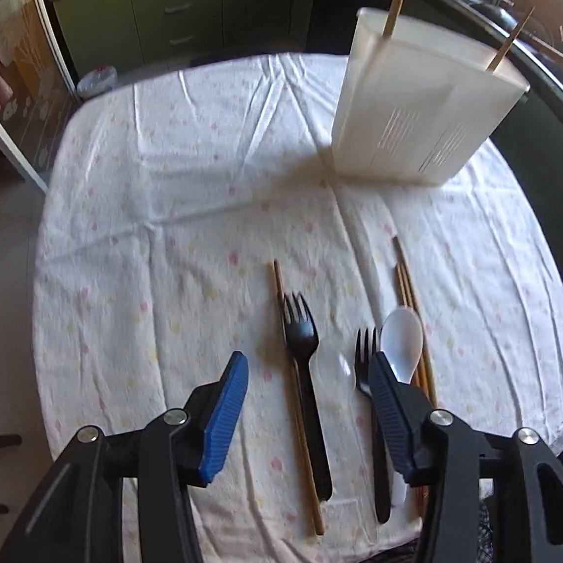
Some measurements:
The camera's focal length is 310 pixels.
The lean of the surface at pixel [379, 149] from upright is 1 degree.
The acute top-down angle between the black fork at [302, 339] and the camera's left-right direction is 80 degrees.
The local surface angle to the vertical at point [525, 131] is 0 degrees.
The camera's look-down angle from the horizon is 71 degrees.
